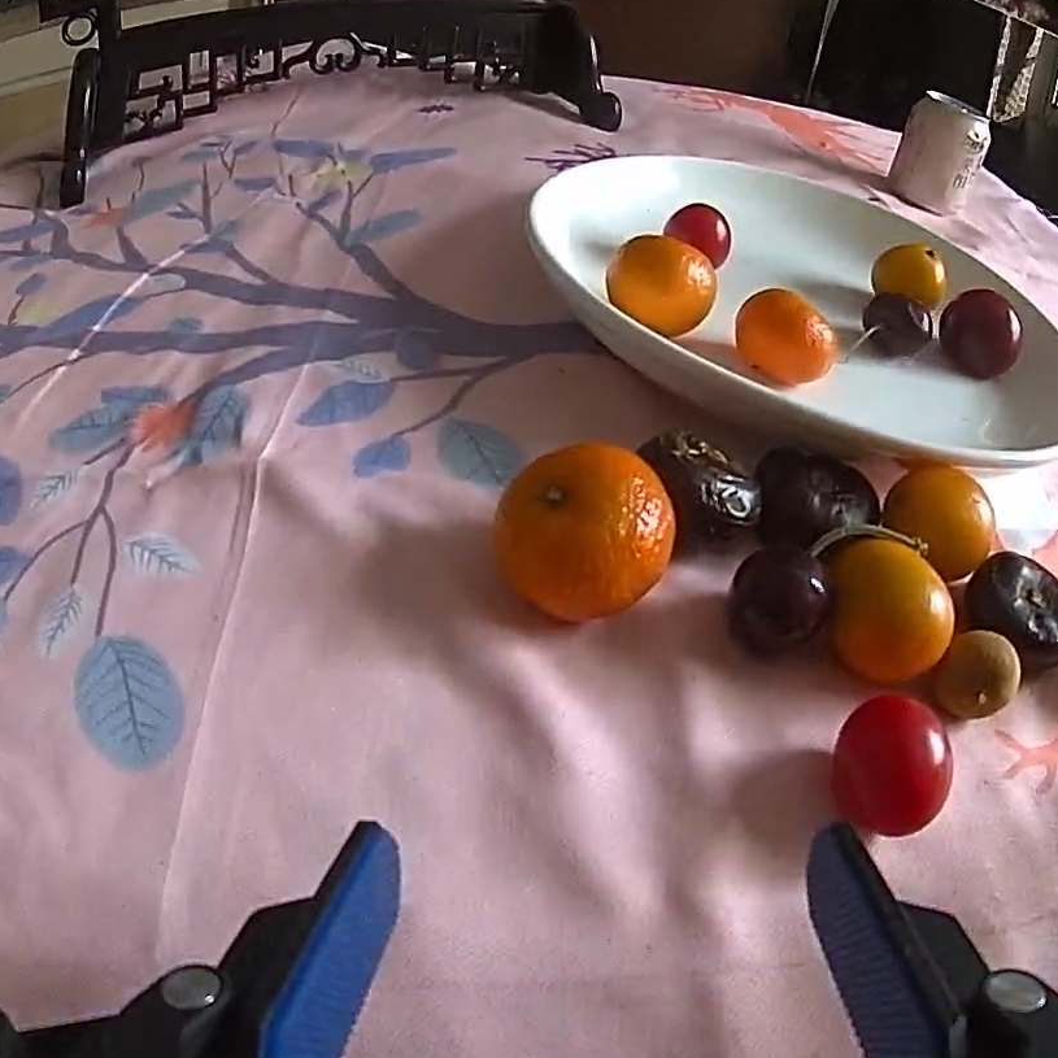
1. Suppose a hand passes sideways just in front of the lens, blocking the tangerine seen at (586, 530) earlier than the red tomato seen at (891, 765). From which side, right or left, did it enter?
left
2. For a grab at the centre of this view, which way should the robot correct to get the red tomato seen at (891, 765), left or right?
right
